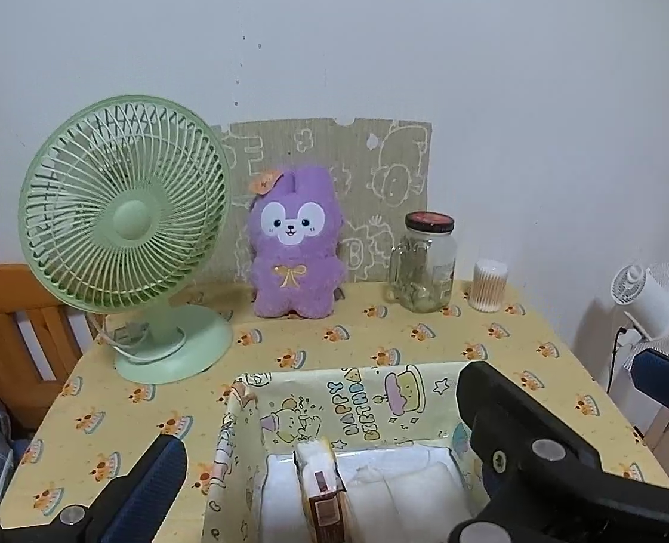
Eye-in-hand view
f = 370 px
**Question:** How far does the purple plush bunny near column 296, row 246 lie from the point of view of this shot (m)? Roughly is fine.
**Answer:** 0.51 m.

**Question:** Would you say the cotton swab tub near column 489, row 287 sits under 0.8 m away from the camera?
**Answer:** Yes.

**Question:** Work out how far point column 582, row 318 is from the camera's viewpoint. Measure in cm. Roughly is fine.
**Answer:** 73 cm.

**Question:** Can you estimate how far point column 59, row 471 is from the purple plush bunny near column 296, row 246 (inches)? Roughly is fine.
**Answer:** 16 in.

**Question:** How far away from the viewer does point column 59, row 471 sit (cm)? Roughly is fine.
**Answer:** 26 cm.

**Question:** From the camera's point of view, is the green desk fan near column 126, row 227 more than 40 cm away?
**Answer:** No.

